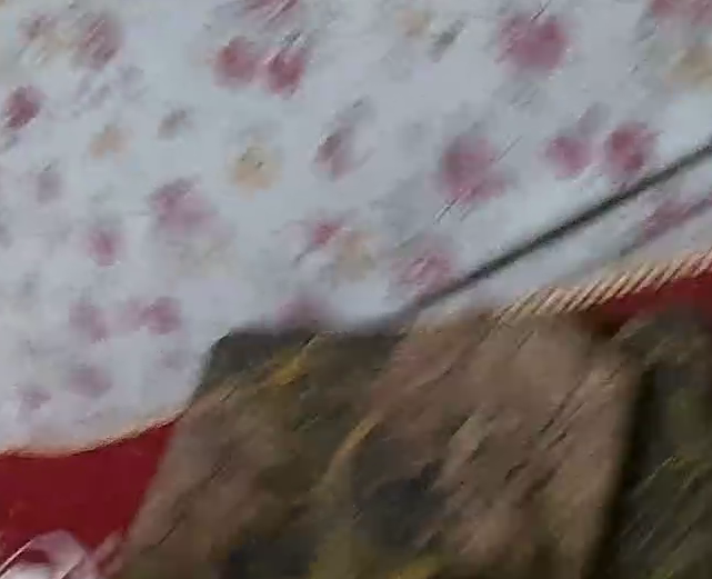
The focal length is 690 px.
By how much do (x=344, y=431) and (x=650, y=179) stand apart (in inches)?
6.01

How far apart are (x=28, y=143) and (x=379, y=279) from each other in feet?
0.828

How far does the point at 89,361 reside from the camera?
43.5 cm

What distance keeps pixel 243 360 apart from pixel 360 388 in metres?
0.070

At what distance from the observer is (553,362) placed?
0.201 meters

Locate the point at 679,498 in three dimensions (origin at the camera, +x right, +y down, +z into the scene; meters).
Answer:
(0.085, 0.053, 0.160)

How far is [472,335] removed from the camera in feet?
0.742

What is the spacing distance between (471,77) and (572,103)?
4.3cm

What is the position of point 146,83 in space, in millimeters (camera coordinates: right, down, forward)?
(-114, -115, 350)

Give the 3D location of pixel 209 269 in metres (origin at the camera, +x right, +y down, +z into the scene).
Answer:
(-0.078, -0.013, 0.361)

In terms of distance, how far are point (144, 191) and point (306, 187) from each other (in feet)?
0.337

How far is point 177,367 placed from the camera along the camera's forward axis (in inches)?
15.91

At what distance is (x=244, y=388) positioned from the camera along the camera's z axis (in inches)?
10.64

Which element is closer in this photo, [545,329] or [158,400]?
[545,329]

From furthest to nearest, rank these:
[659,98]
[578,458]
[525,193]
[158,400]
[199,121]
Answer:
1. [158,400]
2. [199,121]
3. [525,193]
4. [659,98]
5. [578,458]

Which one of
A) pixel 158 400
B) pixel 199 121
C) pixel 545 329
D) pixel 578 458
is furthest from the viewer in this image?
pixel 158 400

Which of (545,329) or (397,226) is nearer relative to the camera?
(545,329)

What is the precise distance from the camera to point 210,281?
365 millimetres

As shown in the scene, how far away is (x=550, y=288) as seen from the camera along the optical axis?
29.0 centimetres

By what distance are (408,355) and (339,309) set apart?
0.351ft

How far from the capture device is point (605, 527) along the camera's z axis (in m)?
0.164

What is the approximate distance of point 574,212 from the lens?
27.0cm

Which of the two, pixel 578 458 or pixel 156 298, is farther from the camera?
pixel 156 298
